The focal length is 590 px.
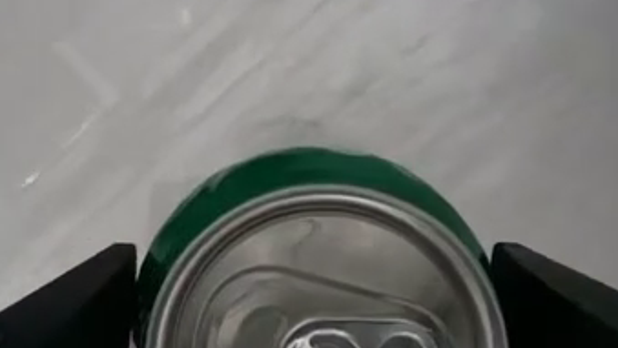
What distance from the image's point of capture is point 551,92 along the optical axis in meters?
0.213

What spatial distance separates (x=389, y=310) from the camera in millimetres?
92

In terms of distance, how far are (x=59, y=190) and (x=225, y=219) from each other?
13.9 cm

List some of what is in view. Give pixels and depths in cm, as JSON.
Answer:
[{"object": "green can", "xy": [327, 330], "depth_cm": 9.1}]

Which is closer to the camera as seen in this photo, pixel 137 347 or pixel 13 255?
pixel 137 347

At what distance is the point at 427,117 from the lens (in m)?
0.211

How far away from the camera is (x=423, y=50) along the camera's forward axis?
8.25 inches

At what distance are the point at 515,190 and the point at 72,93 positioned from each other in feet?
0.522

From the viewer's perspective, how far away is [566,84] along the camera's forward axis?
0.213 m

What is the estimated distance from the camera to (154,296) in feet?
0.292

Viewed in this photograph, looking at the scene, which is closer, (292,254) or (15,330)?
(15,330)

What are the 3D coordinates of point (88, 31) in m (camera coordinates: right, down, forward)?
(-0.079, -0.051, 0.202)

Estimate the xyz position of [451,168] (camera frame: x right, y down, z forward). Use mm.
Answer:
(48, -2, 212)

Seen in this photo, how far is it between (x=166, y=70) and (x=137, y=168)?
3.7 centimetres

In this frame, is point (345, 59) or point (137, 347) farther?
point (345, 59)

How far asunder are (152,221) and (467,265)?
0.141 meters

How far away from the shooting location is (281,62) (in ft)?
0.678

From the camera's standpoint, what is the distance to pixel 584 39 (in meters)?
0.213
